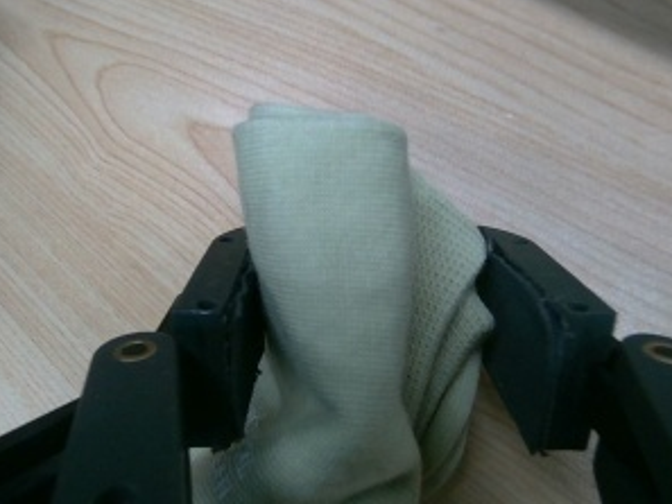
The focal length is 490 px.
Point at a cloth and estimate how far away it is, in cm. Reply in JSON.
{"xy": [367, 249], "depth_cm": 7.4}
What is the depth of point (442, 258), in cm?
8.5
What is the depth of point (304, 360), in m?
0.075
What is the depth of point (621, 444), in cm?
6.4
